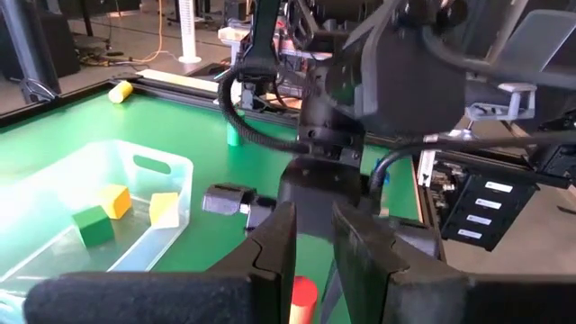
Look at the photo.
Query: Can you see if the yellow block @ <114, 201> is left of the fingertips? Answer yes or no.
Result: yes
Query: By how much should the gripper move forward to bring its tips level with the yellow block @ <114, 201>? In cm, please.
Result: 21.0 centimetres
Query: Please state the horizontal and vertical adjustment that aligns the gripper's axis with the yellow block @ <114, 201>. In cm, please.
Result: left 21.8 centimetres, down 10.2 centimetres
